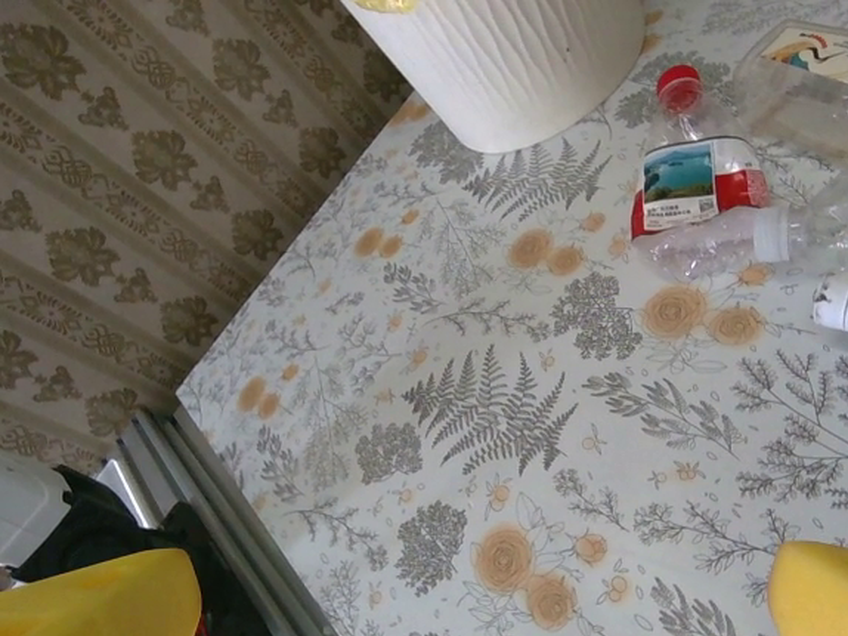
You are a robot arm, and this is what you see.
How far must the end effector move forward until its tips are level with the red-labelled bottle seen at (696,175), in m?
0.325 m
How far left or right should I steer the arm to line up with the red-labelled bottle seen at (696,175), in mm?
right 147 mm
